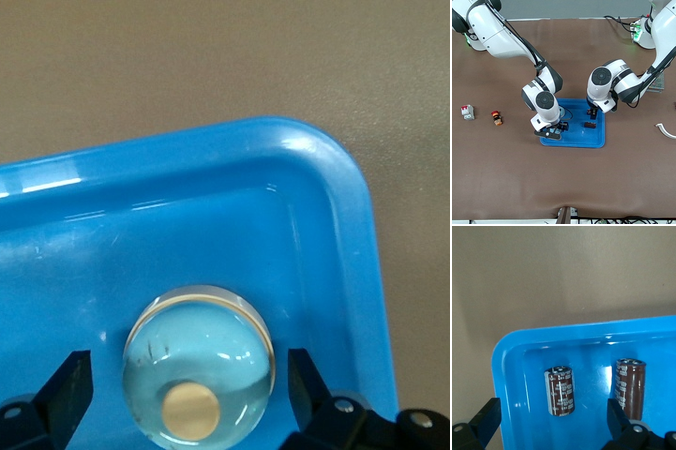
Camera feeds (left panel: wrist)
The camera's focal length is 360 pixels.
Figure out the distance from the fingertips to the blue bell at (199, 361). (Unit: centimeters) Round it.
approx. 4 centimeters
